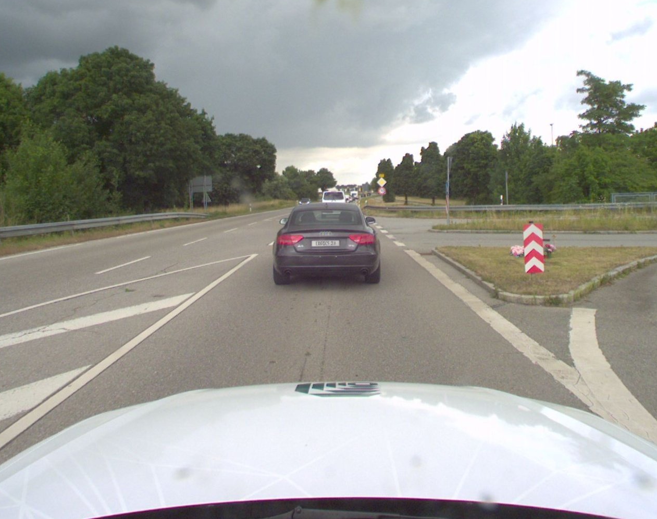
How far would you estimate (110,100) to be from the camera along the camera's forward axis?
32.4m

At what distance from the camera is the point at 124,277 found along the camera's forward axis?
32.7 ft

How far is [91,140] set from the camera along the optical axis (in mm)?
32066

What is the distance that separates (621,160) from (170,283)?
3229 centimetres

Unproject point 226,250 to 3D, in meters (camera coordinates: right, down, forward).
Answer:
(-2.94, -0.29, 14.59)

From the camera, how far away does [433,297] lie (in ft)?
24.6

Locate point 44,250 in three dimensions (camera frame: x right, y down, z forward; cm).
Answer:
(-856, -32, 1534)

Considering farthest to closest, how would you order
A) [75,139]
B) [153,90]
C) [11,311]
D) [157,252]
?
[153,90]
[75,139]
[157,252]
[11,311]

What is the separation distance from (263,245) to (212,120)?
117 feet

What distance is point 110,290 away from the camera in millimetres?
8480

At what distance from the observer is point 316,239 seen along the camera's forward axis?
7.93 metres

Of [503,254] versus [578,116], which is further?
[578,116]

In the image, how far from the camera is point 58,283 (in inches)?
368

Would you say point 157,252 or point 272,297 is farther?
point 157,252

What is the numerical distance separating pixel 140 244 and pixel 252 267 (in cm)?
758

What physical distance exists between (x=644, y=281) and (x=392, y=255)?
5552 mm

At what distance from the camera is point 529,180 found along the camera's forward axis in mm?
43000

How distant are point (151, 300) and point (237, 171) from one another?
59.9m

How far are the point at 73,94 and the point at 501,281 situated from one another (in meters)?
34.2

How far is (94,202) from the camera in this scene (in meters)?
23.4

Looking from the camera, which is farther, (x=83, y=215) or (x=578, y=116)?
(x=578, y=116)

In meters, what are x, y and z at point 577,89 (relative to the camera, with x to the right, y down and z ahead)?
(18.64, -12.52, 36.41)

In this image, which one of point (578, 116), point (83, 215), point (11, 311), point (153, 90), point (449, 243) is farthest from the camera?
point (578, 116)
